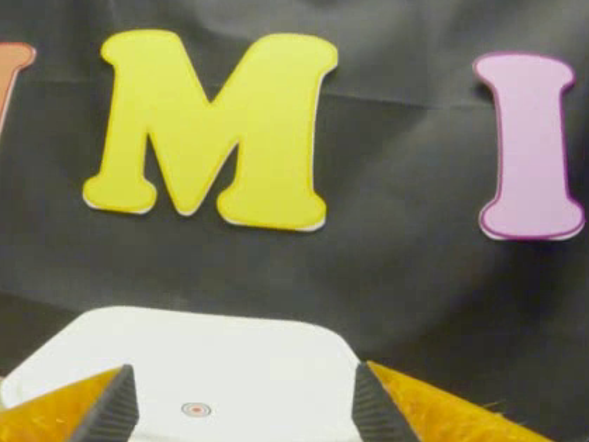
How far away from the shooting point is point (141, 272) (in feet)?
1.95

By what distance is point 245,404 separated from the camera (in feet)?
0.70

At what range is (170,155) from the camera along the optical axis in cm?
58.5

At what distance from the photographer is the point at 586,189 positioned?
541 millimetres

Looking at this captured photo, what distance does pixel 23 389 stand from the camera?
0.19m

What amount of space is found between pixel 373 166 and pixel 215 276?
0.873 feet

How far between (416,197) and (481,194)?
0.09m

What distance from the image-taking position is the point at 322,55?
0.58m

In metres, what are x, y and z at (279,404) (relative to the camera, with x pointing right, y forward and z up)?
(-0.006, 0.217, -0.109)

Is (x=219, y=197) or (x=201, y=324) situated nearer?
(x=201, y=324)

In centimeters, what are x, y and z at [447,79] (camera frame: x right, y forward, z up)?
(21.6, 56.9, 21.6)

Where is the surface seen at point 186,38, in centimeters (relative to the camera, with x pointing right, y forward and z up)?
(-15.2, 58.0, 29.3)

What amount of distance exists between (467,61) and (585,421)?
703mm

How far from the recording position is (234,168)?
58.7cm

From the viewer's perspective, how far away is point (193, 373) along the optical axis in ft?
0.80

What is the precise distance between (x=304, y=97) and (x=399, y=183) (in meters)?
0.18

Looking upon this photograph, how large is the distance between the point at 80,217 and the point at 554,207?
2.151 feet

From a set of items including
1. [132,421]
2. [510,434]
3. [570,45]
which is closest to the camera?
[510,434]

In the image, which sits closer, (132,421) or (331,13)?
(132,421)

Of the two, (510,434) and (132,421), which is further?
(132,421)

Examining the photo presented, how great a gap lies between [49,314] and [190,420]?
1.644 ft

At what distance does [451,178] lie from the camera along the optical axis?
561 mm

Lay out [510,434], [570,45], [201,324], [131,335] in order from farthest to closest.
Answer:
[570,45] → [201,324] → [131,335] → [510,434]
